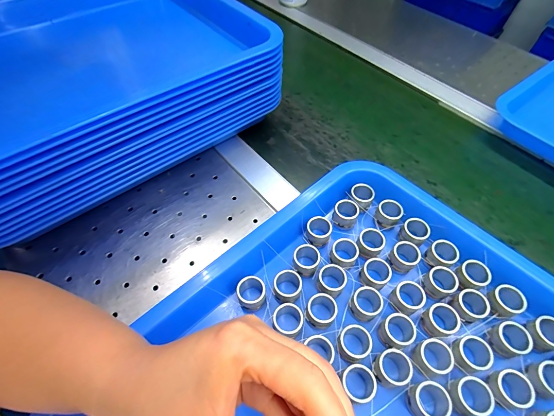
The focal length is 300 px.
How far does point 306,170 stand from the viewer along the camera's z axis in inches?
15.13

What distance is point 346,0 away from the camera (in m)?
1.545

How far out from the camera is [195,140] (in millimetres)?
341

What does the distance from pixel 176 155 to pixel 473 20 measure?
168.3 cm

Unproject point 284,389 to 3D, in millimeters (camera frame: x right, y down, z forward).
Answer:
(3, 77, 129)

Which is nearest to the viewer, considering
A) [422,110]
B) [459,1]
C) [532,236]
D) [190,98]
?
[190,98]

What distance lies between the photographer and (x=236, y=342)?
13.9 cm

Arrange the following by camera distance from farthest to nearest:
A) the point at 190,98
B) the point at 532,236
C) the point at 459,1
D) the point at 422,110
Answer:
the point at 459,1 → the point at 422,110 → the point at 532,236 → the point at 190,98

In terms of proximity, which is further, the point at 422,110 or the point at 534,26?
the point at 534,26

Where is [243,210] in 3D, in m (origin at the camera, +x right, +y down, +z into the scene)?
(-0.038, 0.003, 0.340)

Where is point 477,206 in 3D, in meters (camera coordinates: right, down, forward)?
(0.239, -0.002, 0.364)

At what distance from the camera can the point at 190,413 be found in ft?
0.428

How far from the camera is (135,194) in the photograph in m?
0.352

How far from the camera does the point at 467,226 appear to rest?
0.298 meters

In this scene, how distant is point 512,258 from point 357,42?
47.8cm

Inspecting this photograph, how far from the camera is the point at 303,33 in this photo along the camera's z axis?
0.684 metres

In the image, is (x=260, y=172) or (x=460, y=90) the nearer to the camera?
(x=260, y=172)

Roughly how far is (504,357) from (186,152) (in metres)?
0.358

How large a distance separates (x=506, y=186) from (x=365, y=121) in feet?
0.651

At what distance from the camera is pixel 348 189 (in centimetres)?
32.9

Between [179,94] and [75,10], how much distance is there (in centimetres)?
26.9

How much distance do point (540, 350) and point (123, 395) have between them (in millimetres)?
308
